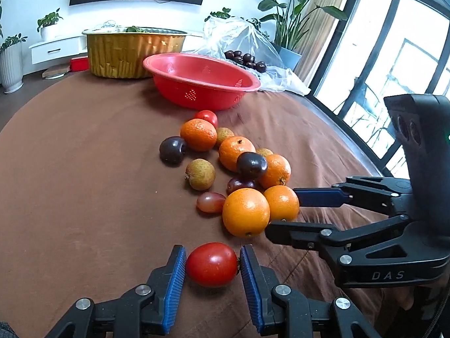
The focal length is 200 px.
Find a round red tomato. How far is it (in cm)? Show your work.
Location: (211, 264)
Endpoints: (211, 242), (211, 288)
Size in the image = 288 - 242 = 46 px
Real size ≈ 2.7 cm
Depth = focal length · real size / size in the image = 200 · 2.7 / 46 = 11.7 cm
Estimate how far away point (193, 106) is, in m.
0.272
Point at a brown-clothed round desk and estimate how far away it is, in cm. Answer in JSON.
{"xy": [70, 193], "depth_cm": 14.8}
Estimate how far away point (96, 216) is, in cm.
14.3
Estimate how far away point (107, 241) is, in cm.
13.4
